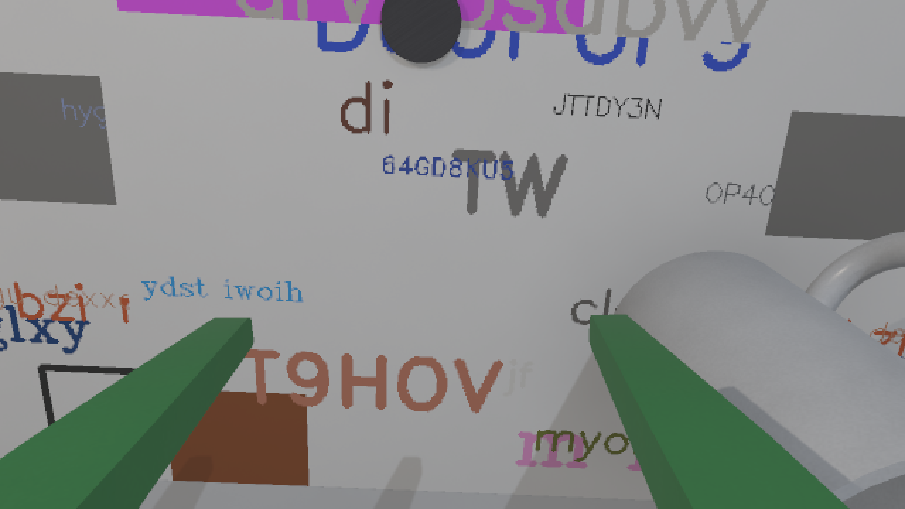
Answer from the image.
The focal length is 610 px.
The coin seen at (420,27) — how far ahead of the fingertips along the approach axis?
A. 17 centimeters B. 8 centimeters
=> B. 8 centimeters
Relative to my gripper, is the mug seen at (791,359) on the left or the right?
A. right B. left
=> A. right
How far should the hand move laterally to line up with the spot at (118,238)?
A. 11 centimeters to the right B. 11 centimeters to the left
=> B. 11 centimeters to the left
